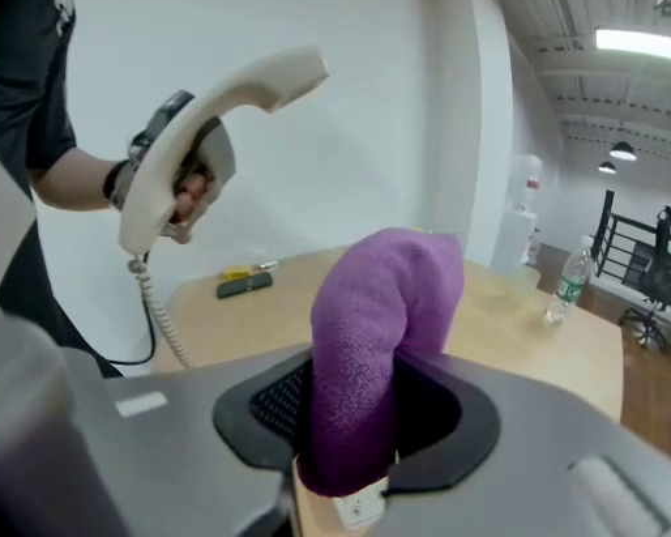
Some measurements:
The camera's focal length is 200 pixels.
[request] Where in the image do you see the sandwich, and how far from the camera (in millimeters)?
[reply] I don't see the sandwich anywhere in the frame.
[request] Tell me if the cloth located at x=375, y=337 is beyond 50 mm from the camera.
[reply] yes
